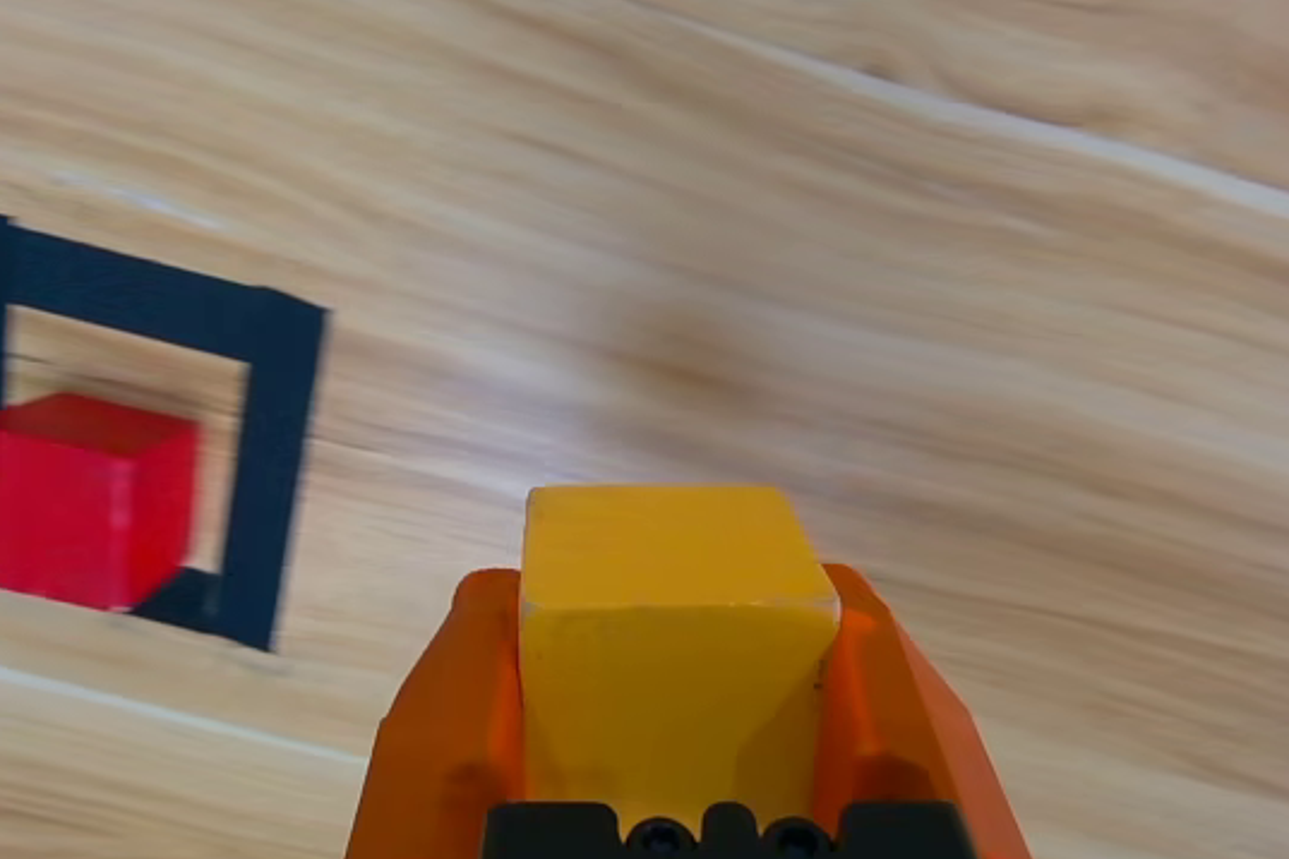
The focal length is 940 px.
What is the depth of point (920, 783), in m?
0.100
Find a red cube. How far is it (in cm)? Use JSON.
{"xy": [75, 488], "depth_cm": 21.9}
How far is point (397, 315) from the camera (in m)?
0.242
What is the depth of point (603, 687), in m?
0.124
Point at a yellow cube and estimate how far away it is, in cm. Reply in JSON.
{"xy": [678, 603], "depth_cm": 11.9}
